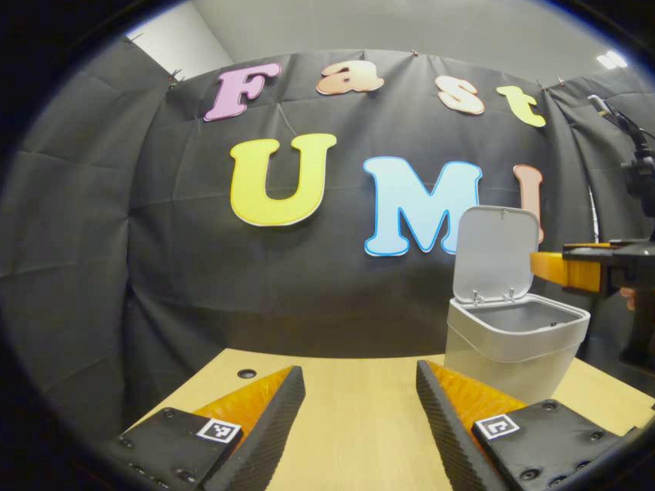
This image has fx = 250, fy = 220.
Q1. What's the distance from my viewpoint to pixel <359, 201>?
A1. 0.744 m.

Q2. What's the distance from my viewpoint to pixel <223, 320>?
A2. 0.727 m.

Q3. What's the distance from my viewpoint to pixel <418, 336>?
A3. 0.718 m.

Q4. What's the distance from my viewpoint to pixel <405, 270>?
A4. 0.731 m.

